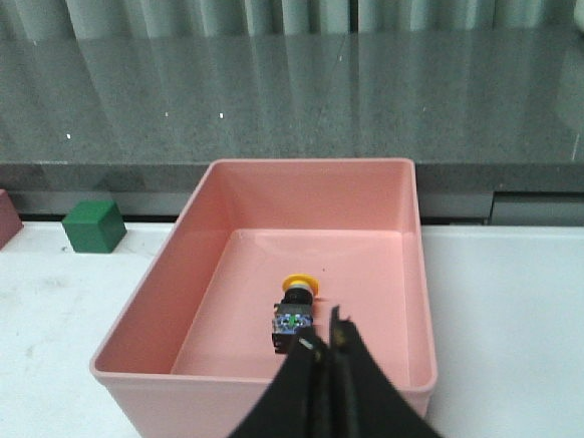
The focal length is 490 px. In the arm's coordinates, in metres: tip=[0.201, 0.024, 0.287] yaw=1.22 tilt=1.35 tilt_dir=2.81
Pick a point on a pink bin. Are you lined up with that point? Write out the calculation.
Pink bin: at (186, 360)
Where the gripper would land if lowered straight down: below the image
Offset right in the image ~ -0.151 m
Offset up in the image ~ 0.242 m
Image right, in the arm's axes = (cos(yaw), sin(yaw)) = (cos(1.22), sin(1.22)) = (0.344, 0.939)
Image up, in the arm's axes = (-sin(yaw), cos(yaw)) = (-0.939, 0.344)
Move = offset right * image right + offset up * image up = -0.151 * (0.344, 0.939) + 0.242 * (-0.939, 0.344) = (-0.279, -0.059) m
Goal = tip + move = (0.201, 0.024) + (-0.279, -0.059) = (-0.078, -0.035) m
Distance to move = sqrt((-0.279)**2 + (-0.059)**2) = 0.285 m
Lined up (within 0.02 m)? 0.285 >= 0.02, so no
